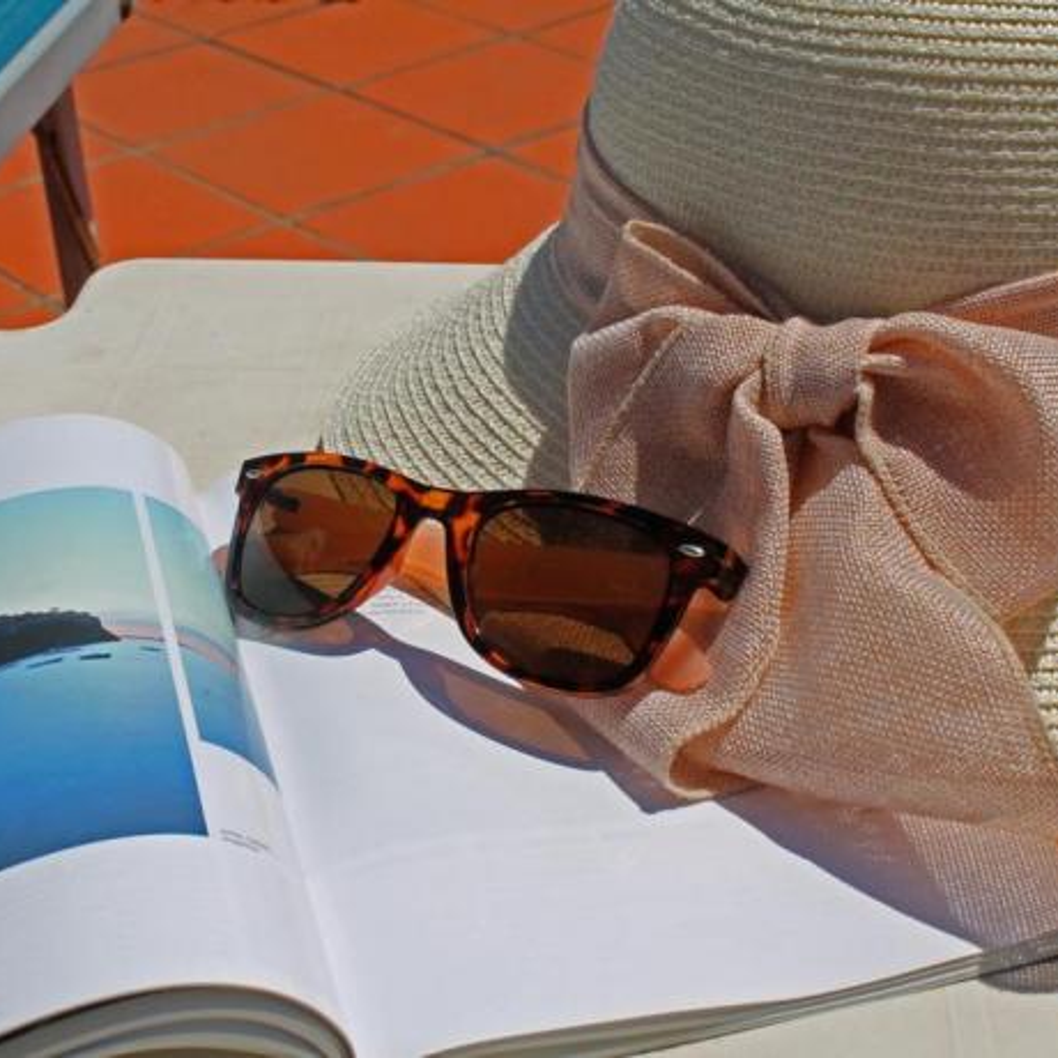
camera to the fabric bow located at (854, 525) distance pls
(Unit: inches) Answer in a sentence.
From the lens, the fabric bow located at (854, 525) is about 25.6 inches away.
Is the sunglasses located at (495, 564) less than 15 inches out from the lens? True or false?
false
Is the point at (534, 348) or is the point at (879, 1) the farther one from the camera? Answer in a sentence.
Measured from the camera, the farther of the point at (534, 348) and the point at (879, 1) is the point at (534, 348).
